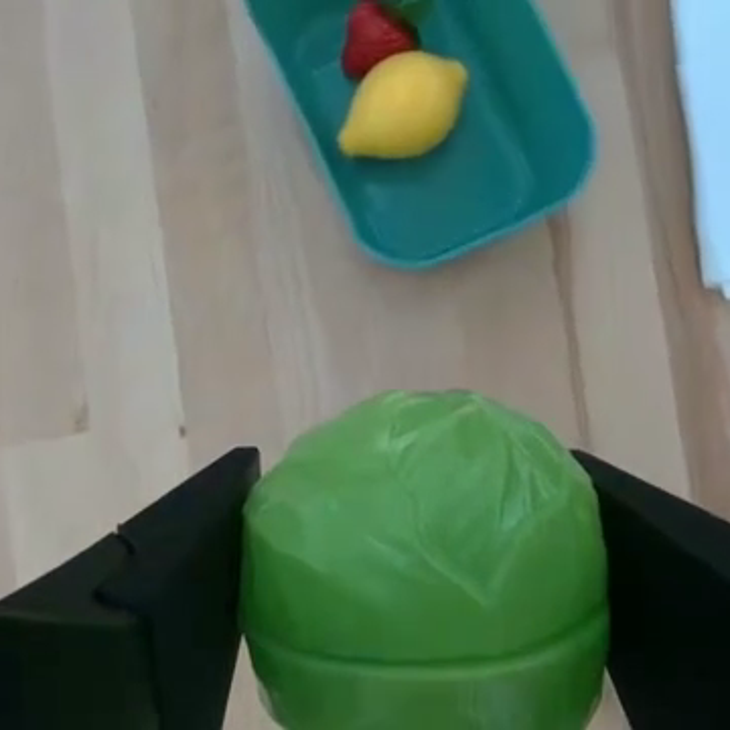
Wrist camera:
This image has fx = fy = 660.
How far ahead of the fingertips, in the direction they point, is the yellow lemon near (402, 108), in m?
About 0.203 m.
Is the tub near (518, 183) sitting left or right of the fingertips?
Right.
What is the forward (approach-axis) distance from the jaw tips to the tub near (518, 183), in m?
About 0.226 m.
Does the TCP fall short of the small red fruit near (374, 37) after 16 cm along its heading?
Yes.
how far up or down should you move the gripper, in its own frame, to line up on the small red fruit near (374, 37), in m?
0.096 m up.
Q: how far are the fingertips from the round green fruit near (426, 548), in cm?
About 3.7 cm.
